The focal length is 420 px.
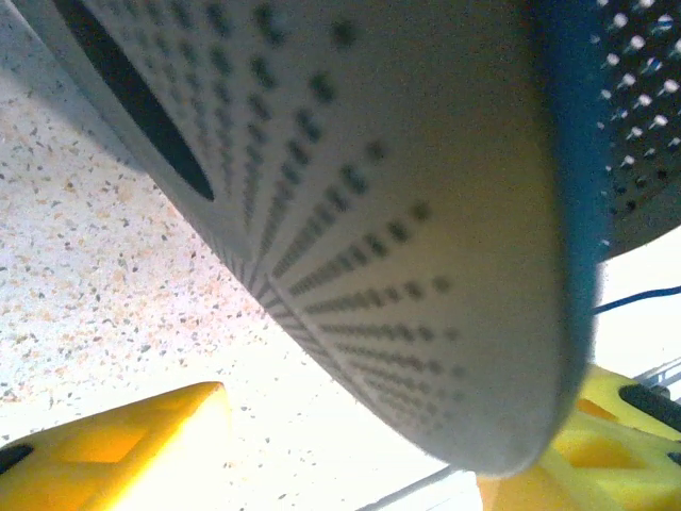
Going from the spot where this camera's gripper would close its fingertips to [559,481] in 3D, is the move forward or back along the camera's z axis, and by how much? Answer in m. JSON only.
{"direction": "back", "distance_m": 0.036}

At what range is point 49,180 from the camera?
0.552 ft

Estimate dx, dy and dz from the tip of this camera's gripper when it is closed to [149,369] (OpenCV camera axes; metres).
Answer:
(-0.092, 0.020, 0.102)

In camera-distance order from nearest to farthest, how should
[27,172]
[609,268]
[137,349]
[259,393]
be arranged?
1. [27,172]
2. [137,349]
3. [259,393]
4. [609,268]

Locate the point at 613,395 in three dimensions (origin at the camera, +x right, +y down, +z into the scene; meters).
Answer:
(0.072, 0.037, 0.108)

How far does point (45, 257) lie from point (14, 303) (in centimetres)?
2.2

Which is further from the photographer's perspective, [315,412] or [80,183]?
[315,412]

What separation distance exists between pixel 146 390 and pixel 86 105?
12.9 centimetres

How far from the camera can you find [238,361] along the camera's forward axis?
0.703 feet

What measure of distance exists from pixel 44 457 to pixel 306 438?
7.57 inches

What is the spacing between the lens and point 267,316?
0.717 ft

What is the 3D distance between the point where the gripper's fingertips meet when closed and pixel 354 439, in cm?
17.9

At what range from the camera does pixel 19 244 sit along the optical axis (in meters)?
0.17

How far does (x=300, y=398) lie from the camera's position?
9.18 inches

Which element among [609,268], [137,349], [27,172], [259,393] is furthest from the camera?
[609,268]

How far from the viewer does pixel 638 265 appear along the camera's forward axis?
37.1 cm

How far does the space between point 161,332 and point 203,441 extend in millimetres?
128

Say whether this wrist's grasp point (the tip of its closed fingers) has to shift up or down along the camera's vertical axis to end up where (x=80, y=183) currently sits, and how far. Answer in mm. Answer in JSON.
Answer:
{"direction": "up", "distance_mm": 64}

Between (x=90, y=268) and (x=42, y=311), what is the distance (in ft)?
0.08

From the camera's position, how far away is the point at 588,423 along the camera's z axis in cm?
7.2

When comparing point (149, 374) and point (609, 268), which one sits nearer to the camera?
point (149, 374)

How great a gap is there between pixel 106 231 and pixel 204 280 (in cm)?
4.8

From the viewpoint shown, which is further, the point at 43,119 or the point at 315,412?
the point at 315,412

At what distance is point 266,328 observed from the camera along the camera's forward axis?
0.718ft

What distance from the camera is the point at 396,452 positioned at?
0.883 ft

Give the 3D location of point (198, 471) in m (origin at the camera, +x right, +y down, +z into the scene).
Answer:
(-0.027, 0.042, 0.079)

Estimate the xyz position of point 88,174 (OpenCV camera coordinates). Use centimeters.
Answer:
(-10.7, -3.4, 17.4)
